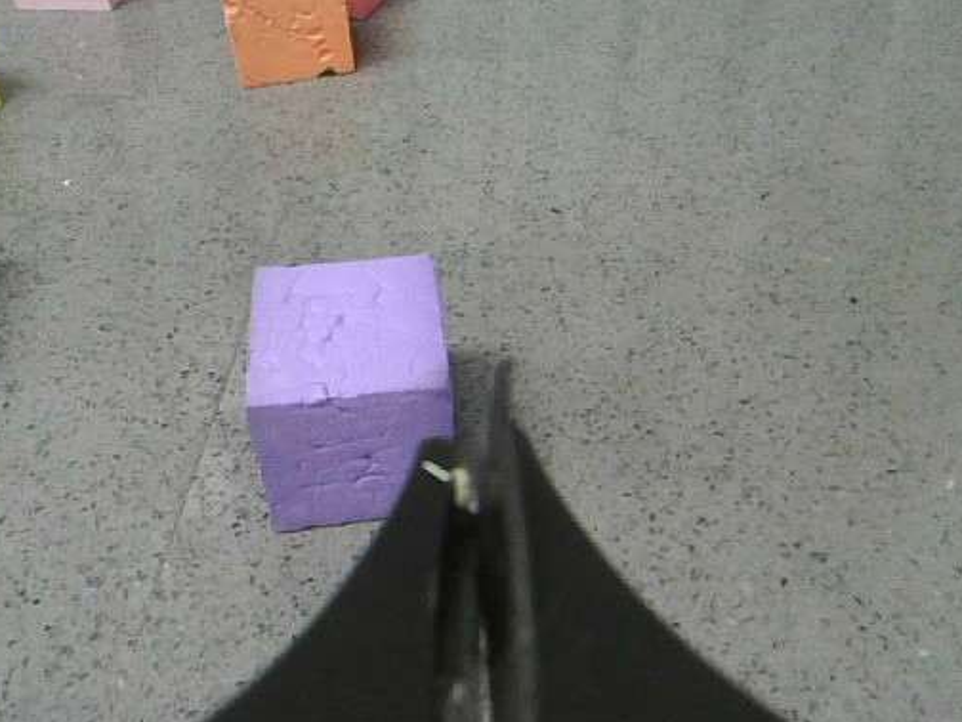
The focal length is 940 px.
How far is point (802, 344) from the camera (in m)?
0.35
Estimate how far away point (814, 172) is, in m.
0.43
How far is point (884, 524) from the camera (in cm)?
29.3
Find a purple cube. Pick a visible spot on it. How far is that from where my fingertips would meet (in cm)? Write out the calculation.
Where the fingertips would meet: at (481, 507), depth ~ 11.7 cm
Purple cube: at (346, 361), depth ~ 27.4 cm
Ahead = object depth - fingertip depth = 27.4 - 11.7 = 15.7 cm
Right of the fingertips ~ -3.5 cm
Down from the fingertips ~ 0.1 cm
Total distance = sqrt(ahead**2 + right**2 + down**2) = sqrt(15.7**2 + (-3.5)**2 + 0.1**2) = 16.1 cm
